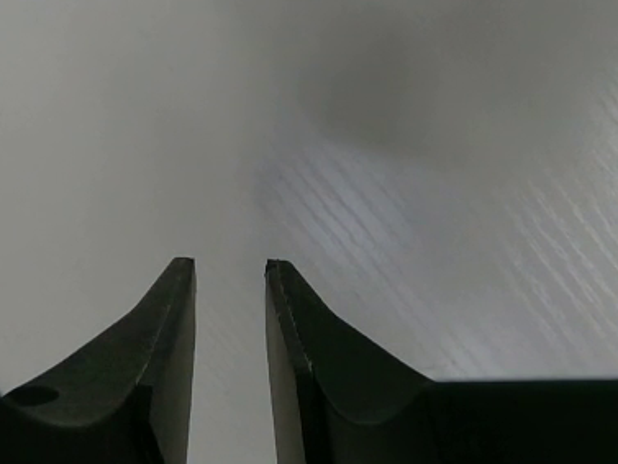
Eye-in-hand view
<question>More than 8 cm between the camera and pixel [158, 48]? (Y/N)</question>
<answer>Y.</answer>
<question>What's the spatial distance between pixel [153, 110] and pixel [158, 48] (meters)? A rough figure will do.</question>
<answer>0.02 m.</answer>
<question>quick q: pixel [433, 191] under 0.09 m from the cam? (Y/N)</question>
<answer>N.</answer>
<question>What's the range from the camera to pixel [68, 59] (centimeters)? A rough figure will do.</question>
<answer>20 cm.</answer>
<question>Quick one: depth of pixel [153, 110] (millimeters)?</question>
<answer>200 mm.</answer>
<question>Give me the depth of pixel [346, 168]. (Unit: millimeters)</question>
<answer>187 mm.</answer>
